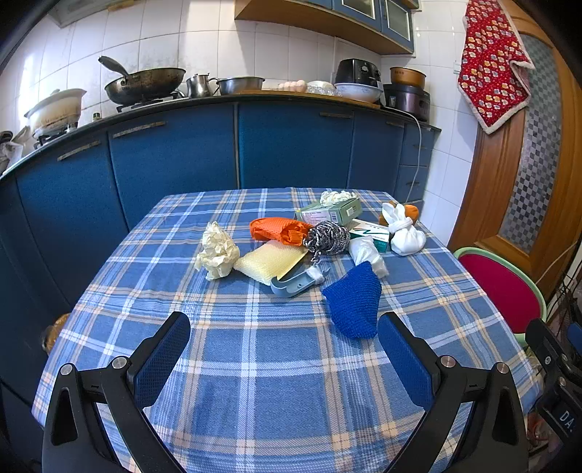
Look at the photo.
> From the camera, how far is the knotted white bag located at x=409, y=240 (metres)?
0.287 metres.
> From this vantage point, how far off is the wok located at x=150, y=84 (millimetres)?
491 millimetres.
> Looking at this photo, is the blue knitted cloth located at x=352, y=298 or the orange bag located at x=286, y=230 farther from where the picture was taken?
The orange bag.
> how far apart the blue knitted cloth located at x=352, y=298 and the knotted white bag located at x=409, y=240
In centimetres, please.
16.3 centimetres.
